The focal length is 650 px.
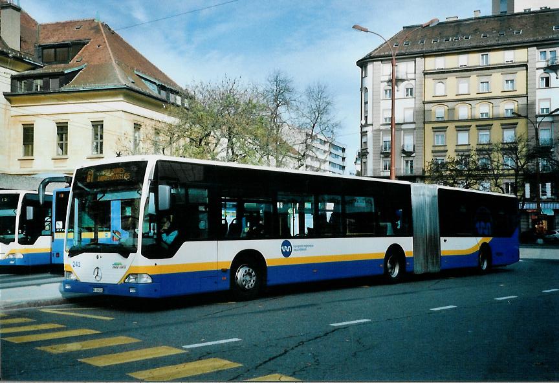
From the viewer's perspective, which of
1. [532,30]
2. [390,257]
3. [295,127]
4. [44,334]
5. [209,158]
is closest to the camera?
[44,334]

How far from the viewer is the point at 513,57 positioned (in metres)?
70.0

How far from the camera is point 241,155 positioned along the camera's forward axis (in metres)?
35.4

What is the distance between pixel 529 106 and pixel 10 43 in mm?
50562

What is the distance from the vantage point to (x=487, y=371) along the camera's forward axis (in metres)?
6.87

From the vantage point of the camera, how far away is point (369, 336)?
360 inches

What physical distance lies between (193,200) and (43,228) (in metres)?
11.2

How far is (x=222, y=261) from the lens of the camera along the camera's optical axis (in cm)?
1301

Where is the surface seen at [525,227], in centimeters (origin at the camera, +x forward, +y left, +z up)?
(6812, -2575, -376)

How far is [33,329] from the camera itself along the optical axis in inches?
385

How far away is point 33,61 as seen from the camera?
4641cm

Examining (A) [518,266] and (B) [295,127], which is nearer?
(A) [518,266]

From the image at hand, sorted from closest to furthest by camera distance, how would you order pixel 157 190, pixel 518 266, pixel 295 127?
pixel 157 190 < pixel 518 266 < pixel 295 127

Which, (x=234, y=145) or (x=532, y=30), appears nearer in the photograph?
(x=234, y=145)

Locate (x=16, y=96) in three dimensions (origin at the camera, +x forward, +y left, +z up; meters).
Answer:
(46.72, 18.87, 6.80)

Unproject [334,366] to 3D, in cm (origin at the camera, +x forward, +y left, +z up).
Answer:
(711, -60, -191)

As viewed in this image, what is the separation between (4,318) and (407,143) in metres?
66.8

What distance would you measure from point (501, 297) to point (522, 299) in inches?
18.8

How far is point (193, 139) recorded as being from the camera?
116 feet

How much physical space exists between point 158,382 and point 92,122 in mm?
41252

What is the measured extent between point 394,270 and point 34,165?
108 ft

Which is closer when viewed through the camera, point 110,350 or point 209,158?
point 110,350

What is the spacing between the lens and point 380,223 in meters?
17.8
